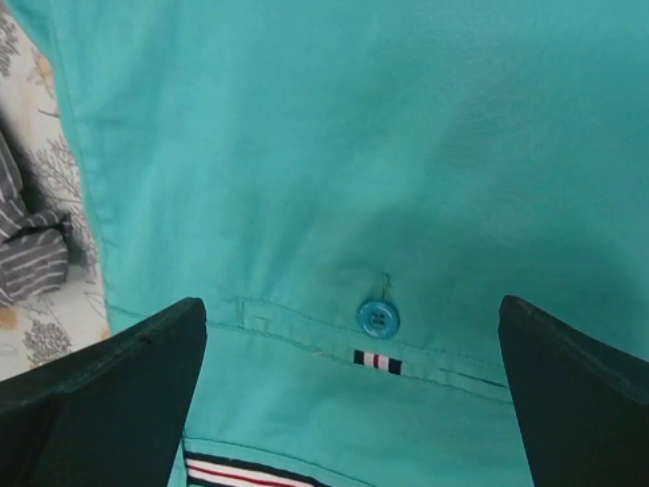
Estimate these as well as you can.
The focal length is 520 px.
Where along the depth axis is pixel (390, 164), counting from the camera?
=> 16.9 cm
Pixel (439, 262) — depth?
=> 17.4 cm
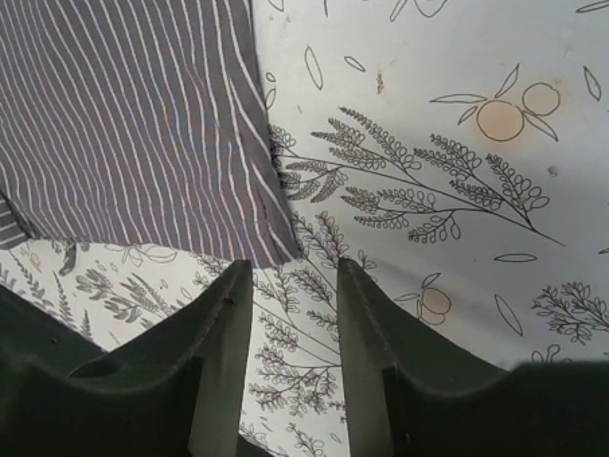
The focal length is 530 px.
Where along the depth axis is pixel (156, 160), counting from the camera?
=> 20.8 cm
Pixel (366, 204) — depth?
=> 16.5 cm
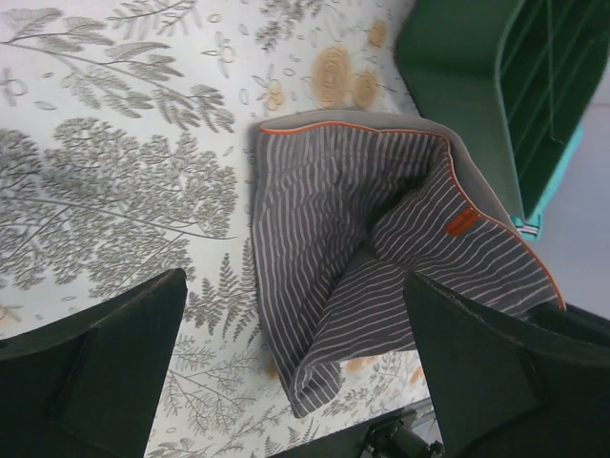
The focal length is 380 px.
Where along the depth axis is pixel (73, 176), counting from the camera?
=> 16.5 cm
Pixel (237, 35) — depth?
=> 19.6 cm
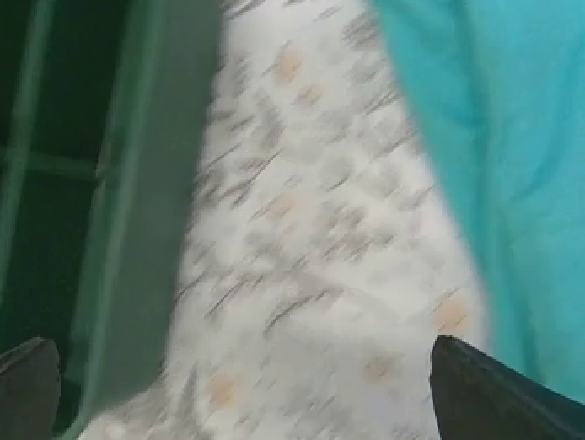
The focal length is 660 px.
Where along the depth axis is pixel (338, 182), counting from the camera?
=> 31.9 cm
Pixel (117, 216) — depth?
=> 25.2 cm
